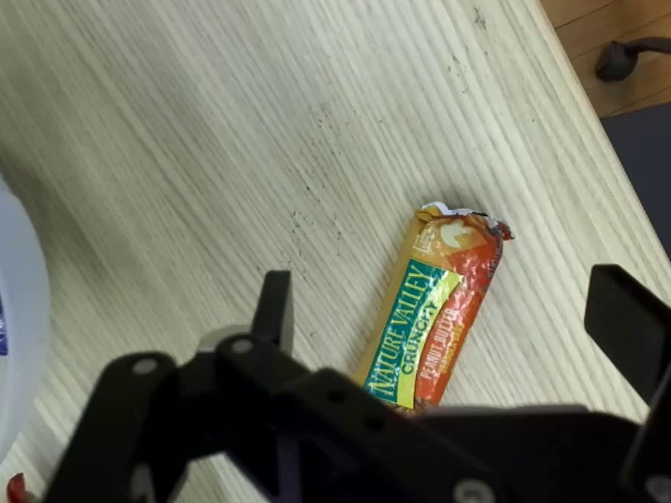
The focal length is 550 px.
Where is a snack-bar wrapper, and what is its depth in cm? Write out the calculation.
Location: (450, 254)
Endpoints: (387, 287), (472, 324)
Apparent span = √((472 − 387)² + (324 − 287)²) = 93 px
True span ≈ 4.2 cm
Distance = focal length × true span / apparent span = 550 × 4.2 / 93 = 24.8 cm
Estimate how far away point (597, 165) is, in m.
0.267
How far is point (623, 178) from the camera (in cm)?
26.8
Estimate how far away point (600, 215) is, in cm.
27.1
